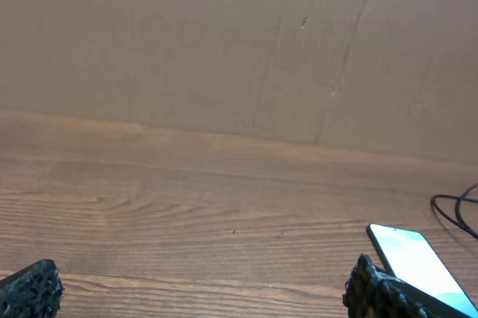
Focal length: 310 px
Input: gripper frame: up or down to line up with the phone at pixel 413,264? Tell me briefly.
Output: It's down.
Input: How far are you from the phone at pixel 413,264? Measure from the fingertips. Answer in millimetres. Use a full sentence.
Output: The Euclidean distance from the gripper fingertips to the phone at pixel 413,264 is 369 millimeters.
